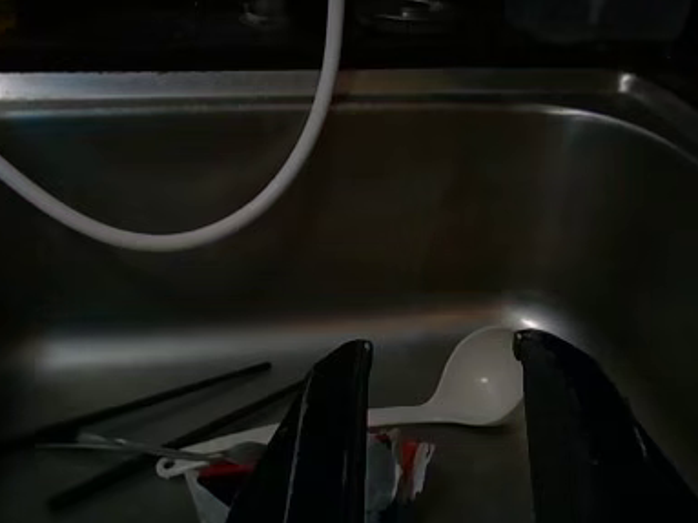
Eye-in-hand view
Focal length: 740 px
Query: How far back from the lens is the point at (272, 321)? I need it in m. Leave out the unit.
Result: 0.554
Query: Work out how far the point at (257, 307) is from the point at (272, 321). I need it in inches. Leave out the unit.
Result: 0.6
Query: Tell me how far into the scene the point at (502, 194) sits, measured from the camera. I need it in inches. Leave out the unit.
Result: 20.8
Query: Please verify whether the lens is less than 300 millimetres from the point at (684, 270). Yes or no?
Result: No
